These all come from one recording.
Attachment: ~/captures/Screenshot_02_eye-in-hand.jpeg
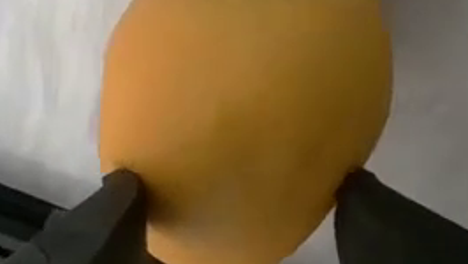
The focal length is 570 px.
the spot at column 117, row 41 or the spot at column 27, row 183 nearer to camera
The spot at column 117, row 41
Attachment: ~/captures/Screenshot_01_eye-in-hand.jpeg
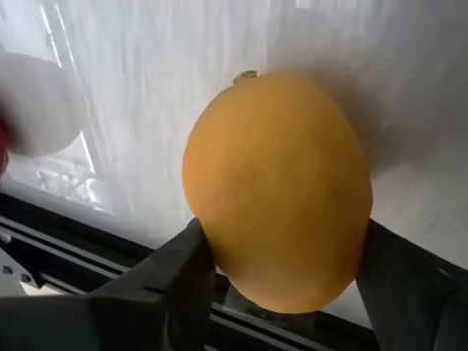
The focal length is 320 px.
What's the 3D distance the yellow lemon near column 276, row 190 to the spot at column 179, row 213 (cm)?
12.4 centimetres
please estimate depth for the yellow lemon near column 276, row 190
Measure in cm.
7.8 centimetres
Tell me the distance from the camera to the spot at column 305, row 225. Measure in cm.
7.8 centimetres
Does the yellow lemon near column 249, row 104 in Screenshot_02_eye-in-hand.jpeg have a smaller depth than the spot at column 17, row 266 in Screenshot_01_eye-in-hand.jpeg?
Yes
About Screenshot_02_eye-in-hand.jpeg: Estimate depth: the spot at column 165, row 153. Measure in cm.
9.6 centimetres
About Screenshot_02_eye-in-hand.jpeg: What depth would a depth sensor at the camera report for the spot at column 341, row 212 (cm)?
10.3 centimetres
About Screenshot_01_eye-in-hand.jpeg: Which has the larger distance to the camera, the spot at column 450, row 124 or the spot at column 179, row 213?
The spot at column 179, row 213
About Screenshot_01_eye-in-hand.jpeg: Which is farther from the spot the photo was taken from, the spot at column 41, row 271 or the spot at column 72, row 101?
The spot at column 41, row 271
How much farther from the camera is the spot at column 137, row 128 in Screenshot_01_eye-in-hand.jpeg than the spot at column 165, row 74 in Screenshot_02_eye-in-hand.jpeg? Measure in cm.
7.5 centimetres
